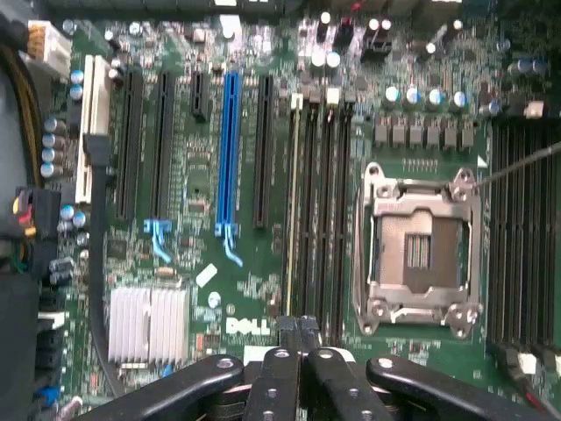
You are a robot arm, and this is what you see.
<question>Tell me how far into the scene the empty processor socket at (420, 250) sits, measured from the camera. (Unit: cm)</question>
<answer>Approximately 20.6 cm.</answer>
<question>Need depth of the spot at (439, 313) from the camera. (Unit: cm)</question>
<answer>Approximately 20.2 cm.</answer>
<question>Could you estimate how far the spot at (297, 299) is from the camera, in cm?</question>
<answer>Approximately 20.5 cm.</answer>
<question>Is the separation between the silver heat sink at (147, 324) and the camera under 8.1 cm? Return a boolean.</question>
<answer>False</answer>
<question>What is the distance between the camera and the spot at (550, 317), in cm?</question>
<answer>Approximately 20.3 cm.</answer>
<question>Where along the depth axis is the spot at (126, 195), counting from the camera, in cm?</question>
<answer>Approximately 20.4 cm.</answer>
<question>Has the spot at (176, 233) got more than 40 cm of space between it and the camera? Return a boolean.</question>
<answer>False</answer>
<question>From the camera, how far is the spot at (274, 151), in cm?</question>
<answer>Approximately 21.1 cm.</answer>
